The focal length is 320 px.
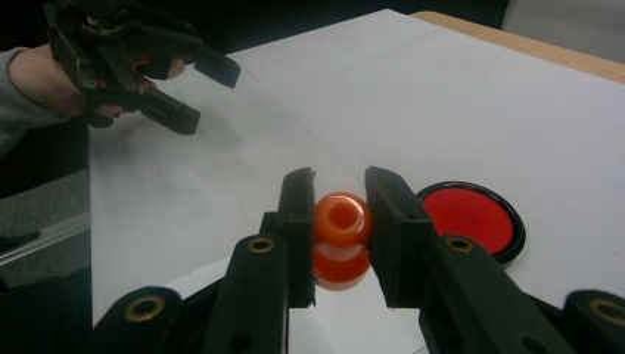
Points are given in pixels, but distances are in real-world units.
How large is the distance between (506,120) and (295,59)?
0.892ft

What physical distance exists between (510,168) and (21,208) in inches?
64.32

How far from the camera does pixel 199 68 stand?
29.0cm

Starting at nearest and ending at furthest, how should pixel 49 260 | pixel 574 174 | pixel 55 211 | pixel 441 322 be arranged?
pixel 441 322 < pixel 574 174 < pixel 49 260 < pixel 55 211

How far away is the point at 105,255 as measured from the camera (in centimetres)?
22.5

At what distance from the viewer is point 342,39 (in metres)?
0.48

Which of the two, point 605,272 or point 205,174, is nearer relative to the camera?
point 605,272

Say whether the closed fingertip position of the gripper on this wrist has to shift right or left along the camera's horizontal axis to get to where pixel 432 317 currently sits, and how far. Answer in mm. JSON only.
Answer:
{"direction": "right", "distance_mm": 18}

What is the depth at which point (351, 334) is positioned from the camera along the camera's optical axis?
0.560 feet

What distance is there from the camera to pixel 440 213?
210 mm

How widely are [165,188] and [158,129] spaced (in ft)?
0.33

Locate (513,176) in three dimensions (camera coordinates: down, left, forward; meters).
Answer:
(0.000, -0.155, 0.245)

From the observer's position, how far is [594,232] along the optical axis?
0.20 metres

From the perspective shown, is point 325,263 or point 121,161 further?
point 121,161

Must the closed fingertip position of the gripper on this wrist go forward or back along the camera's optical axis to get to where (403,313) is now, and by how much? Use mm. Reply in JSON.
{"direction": "forward", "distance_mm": 64}

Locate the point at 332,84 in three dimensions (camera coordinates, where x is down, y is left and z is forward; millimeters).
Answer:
(-108, -24, 379)

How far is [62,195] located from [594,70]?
63.89 inches

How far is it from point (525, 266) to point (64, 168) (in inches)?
60.20

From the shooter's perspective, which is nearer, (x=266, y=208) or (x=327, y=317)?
(x=327, y=317)

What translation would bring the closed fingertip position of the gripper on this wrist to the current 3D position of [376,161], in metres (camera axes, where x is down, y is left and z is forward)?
(-0.019, -0.046, 0.160)

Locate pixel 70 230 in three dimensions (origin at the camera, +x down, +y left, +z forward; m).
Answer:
(0.195, 0.868, 1.141)

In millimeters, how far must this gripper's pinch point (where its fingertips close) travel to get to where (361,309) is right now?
98

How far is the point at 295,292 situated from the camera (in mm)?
77

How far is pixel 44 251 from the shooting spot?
108.3cm

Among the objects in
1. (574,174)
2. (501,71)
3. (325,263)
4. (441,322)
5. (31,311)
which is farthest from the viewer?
(501,71)

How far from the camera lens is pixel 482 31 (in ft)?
1.63

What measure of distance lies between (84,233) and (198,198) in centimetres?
113.6
